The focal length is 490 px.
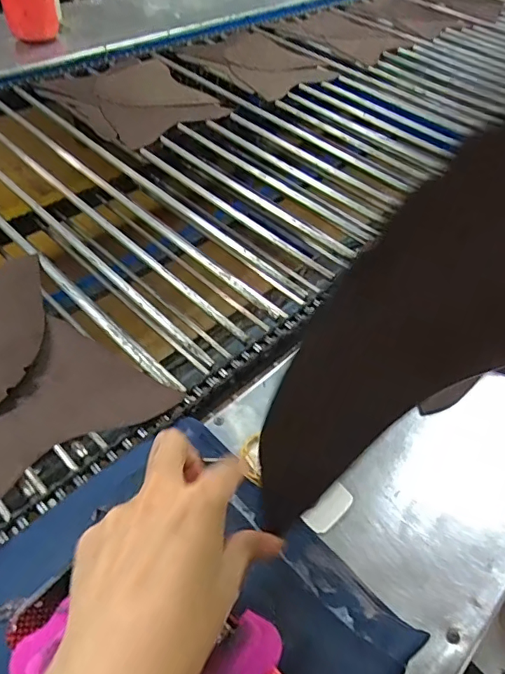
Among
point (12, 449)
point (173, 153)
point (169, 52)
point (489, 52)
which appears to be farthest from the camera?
point (489, 52)

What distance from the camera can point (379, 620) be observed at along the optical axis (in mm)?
385

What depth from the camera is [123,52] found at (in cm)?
113.1

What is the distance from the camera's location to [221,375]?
57.2 cm

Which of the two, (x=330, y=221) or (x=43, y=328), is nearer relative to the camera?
(x=43, y=328)

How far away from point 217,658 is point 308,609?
15.3 cm

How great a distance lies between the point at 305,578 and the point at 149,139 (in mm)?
777

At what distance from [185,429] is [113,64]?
94.9 centimetres

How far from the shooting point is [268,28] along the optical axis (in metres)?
1.323

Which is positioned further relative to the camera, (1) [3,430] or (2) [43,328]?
(2) [43,328]

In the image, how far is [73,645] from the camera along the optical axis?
0.639 feet

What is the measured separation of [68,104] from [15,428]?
0.712 m

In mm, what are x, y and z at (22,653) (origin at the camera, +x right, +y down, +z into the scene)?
(-121, 166, 260)

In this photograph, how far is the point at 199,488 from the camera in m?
0.241

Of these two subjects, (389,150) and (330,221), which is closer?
(330,221)

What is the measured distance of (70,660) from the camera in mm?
190

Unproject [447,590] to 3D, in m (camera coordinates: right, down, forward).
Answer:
(0.167, 0.216, 0.420)

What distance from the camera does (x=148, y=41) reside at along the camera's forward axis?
3.890 ft

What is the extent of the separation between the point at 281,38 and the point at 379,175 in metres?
0.609

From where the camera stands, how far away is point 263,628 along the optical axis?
0.279m

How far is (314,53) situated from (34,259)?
93.7cm

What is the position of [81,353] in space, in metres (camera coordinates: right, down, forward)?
(-0.195, 0.019, 0.563)

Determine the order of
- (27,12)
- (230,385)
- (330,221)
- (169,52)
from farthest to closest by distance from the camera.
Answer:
(169,52), (27,12), (330,221), (230,385)
